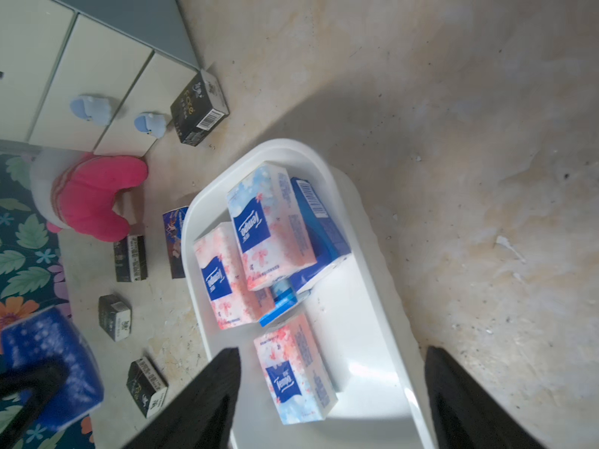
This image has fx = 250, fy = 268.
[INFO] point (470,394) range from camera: 6.6 cm
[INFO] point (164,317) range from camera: 38.6 cm
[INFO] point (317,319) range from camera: 22.7 cm
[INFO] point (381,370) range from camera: 20.0 cm
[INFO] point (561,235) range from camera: 13.3 cm
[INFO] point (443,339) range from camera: 17.4 cm
